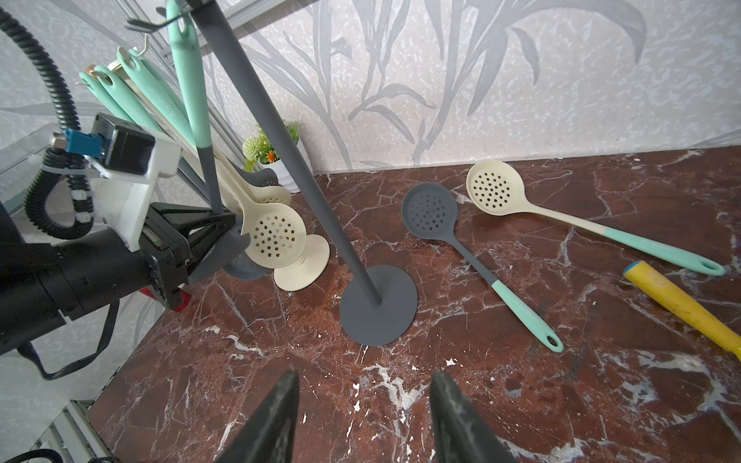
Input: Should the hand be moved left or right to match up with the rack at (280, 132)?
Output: Left
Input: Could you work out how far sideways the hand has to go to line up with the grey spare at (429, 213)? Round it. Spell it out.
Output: Right thirteen centimetres
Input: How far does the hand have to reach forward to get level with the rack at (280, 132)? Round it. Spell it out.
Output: Eighteen centimetres
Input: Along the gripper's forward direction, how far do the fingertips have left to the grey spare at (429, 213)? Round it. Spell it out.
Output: Forty centimetres
